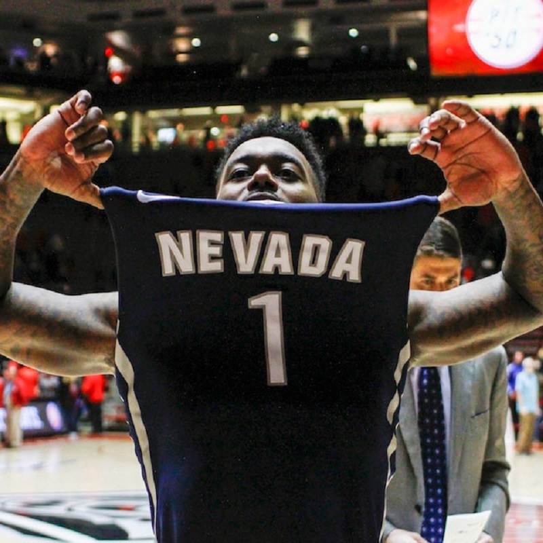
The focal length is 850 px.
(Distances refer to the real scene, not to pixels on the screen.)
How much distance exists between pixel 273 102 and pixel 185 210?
65.8ft

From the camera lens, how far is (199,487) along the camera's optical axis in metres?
1.22

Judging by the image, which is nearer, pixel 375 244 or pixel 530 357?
pixel 375 244

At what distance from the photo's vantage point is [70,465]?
1079 cm

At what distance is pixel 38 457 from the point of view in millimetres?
11719

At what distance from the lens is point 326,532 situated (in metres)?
1.21

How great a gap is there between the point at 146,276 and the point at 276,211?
0.70ft

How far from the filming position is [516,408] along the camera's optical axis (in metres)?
13.6

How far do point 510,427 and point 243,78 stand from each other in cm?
1893

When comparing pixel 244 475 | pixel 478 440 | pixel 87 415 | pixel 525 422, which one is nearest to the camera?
pixel 244 475

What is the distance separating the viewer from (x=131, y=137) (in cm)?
2133

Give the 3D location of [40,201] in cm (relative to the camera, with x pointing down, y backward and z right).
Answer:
(-171, -2083, -567)

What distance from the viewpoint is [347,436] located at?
124 cm

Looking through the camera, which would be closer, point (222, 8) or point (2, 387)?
point (2, 387)

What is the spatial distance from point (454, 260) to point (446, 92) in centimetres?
1819

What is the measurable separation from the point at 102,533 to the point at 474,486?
4.93 metres

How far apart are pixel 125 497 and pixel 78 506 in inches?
20.8

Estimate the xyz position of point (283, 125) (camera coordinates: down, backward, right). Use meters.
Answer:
(-0.31, -1.81, 0.03)

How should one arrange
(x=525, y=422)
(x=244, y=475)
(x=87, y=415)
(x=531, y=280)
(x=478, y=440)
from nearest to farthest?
(x=244, y=475), (x=531, y=280), (x=478, y=440), (x=525, y=422), (x=87, y=415)

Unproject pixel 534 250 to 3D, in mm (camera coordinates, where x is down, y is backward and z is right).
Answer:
(-35, -1431, 443)

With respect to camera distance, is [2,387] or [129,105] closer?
[2,387]

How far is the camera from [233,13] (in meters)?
23.2

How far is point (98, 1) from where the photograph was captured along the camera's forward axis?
78.3ft
